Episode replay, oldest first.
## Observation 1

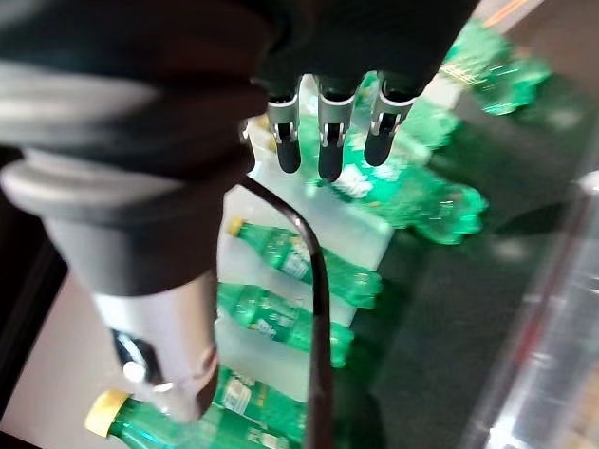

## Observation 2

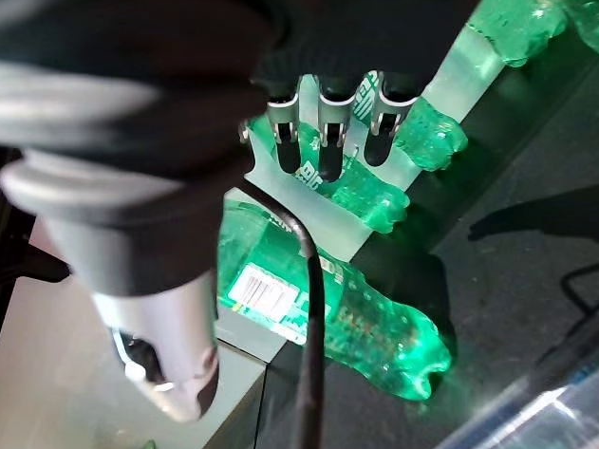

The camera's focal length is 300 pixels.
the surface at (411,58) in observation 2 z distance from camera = 3.3 inches
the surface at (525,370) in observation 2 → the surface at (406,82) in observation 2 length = 6.3 inches
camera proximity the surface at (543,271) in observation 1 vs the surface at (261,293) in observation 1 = the surface at (543,271) in observation 1
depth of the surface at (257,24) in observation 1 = 2.1 inches
